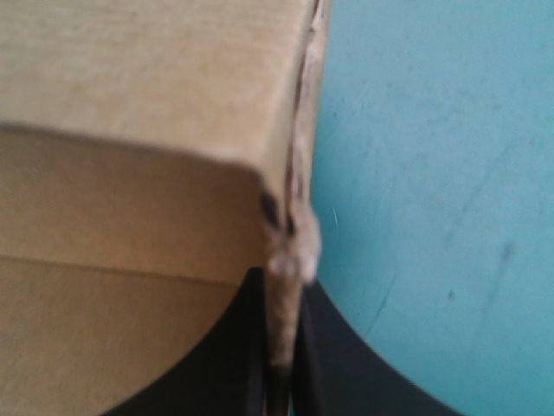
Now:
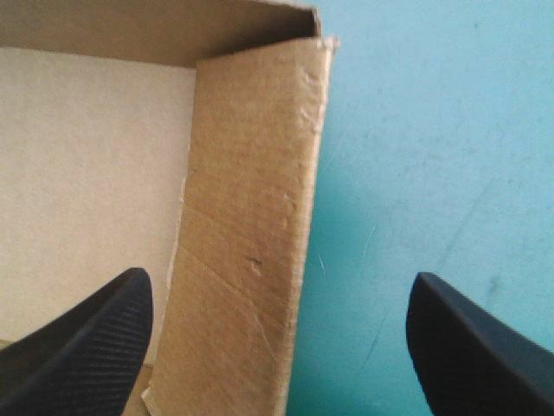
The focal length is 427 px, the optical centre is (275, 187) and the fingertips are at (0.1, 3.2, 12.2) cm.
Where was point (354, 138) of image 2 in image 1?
[378, 86]
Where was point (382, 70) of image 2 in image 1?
[411, 14]
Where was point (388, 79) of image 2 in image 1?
[416, 24]
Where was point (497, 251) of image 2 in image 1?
[512, 215]
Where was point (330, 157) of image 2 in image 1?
[351, 104]
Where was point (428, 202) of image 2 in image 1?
[448, 158]
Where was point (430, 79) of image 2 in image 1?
[460, 26]
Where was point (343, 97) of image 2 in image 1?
[369, 40]
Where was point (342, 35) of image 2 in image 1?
out of view
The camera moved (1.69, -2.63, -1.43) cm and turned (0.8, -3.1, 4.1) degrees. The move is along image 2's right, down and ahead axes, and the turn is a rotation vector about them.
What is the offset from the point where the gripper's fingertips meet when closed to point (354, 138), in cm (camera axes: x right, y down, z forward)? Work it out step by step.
Same point in image 1: (378, 86)
Lens distortion: small
With the camera's turn undone = (378, 86) rotated by (-0.8, 3.1, -4.1) degrees = (395, 83)
Parallax in y = 83 - 138 = -55 px
Pixels from centre = 83 - 187 = -104 px
Depth = (focal length × move down - pixels from centre × move ahead) / parallax = (427 × (-2.63) - (-104) × (-1.43)) / (-55) = (-1123.01 - 148.72) / (-55) = -1271.73 / (-55) = 23.1 cm
Right of the camera = (x - centre x) × depth / focal length = (354 - 275) × 23.1 / 427 = 4.3 cm
Down from the camera = (y - centre y) × depth / focal length = (138 - 187) × 23.1 / 427 = -2.7 cm
Offset = (right, down, depth) - fingertips = (4.3, -2.7, 23.1) - (0.1, 3.2, 12.2) = (4.2, -5.9, 10.9) cm
Between the fingers? no
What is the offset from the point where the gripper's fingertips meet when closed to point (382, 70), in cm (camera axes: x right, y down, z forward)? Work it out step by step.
Same point in image 1: (411, 14)
Lens distortion: small
With the camera's turn undone = (411, 14) rotated by (-0.8, 3.1, -4.1) degrees = (423, 8)
Parallax in y = 8 - 70 = -62 px
Pixels from centre = 8 - 187 = -179 px
Depth = (focal length × move down - pixels from centre × move ahead) / parallax = (427 × (-2.63) - (-179) × (-1.43)) / (-62) = (-1123.01 - 255.97) / (-62) = -1378.98 / (-62) = 22.2 cm
Right of the camera = (x - centre x) × depth / focal length = (382 - 275) × 22.2 / 427 = 5.6 cm
Down from the camera = (y - centre y) × depth / focal length = (70 - 187) × 22.2 / 427 = -6.1 cm
Offset = (right, down, depth) - fingertips = (5.6, -6.1, 22.2) - (0.1, 3.2, 12.2) = (5.5, -9.3, 10.0) cm
Between the fingers? no
